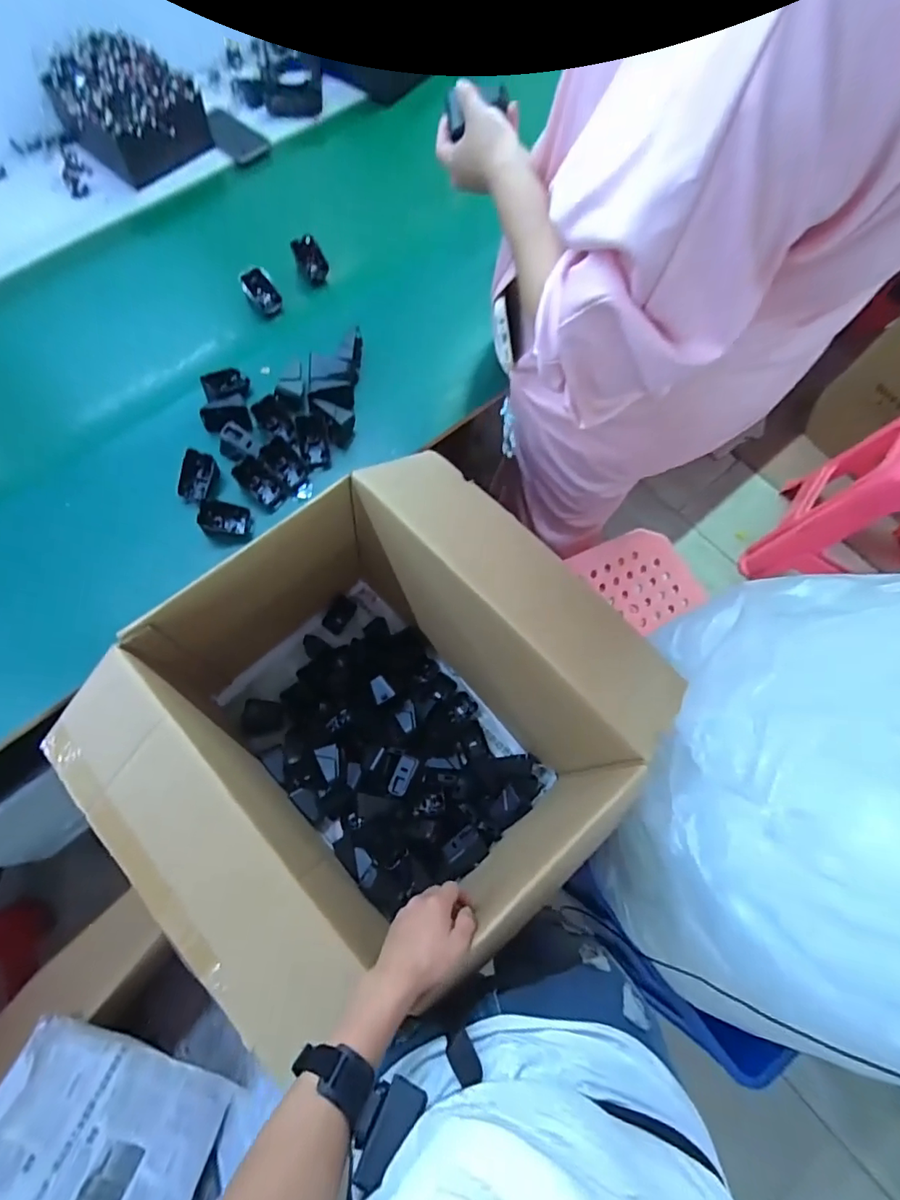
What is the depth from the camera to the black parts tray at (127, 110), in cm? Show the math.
Opposite edges: (86, 32), (168, 174)
Physical size across the view ≈ 28.8 cm
Apparent size = sqrt((168 - 86)^2 + (174 - 32)^2) = 164 px
Focal length ≈ 520 px
Distance = focal length * physical size / apparent size = 520 * 28.8 / 164 = 91.3 cm
